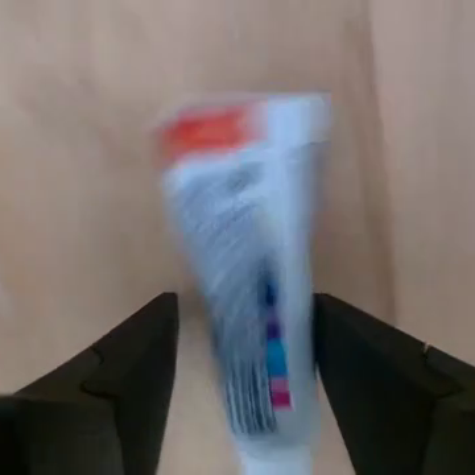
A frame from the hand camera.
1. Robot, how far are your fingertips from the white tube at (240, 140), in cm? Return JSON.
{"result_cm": 4.6}
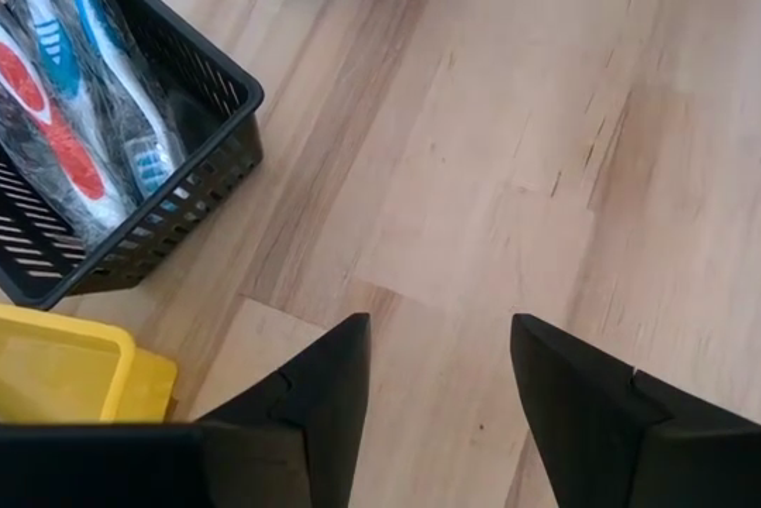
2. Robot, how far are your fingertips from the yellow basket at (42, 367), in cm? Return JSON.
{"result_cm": 19.3}
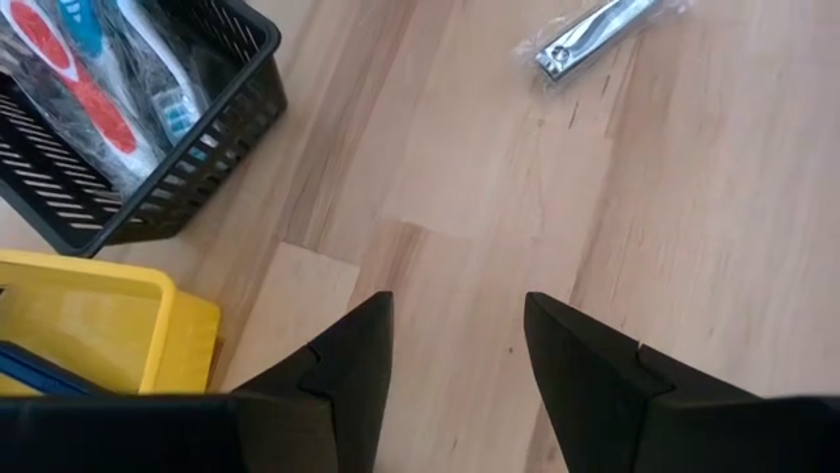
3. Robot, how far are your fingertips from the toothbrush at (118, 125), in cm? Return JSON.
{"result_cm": 15.8}
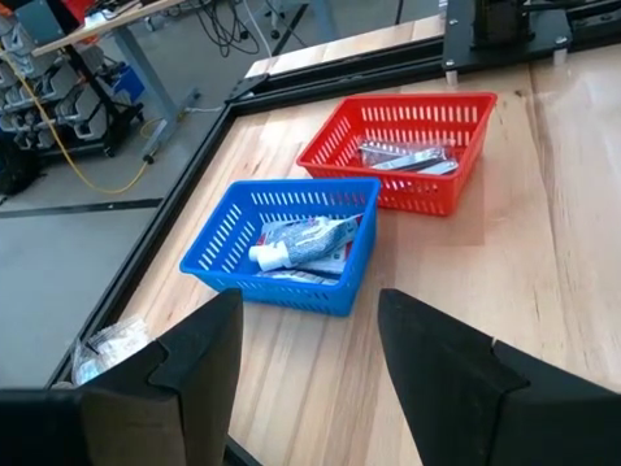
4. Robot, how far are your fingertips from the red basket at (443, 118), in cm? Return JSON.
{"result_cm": 35.4}
